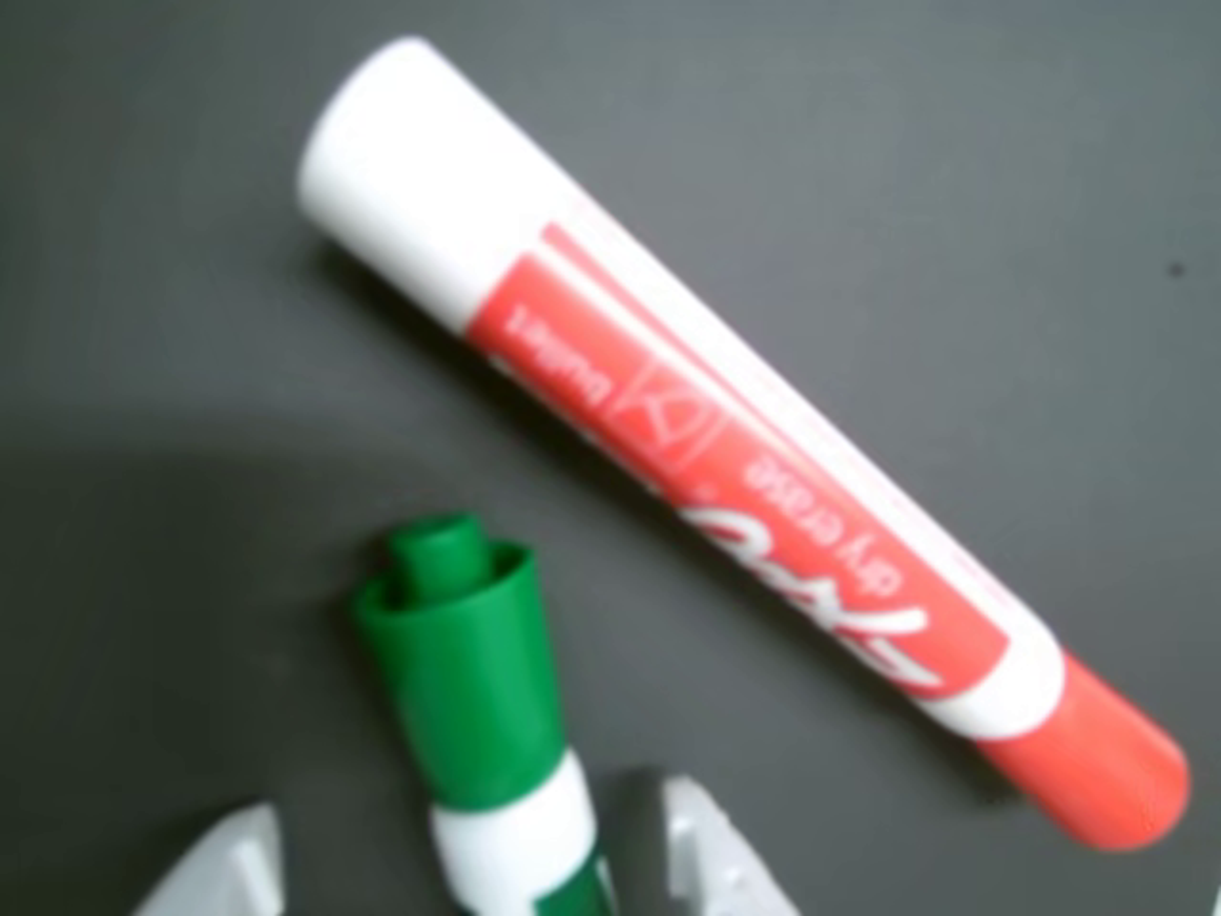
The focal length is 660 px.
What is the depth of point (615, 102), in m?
0.083
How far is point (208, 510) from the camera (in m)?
0.085
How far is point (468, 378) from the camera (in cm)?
8.6
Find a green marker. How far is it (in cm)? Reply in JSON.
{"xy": [451, 624], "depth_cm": 6.9}
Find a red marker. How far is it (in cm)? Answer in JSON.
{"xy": [422, 176], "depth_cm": 6.0}
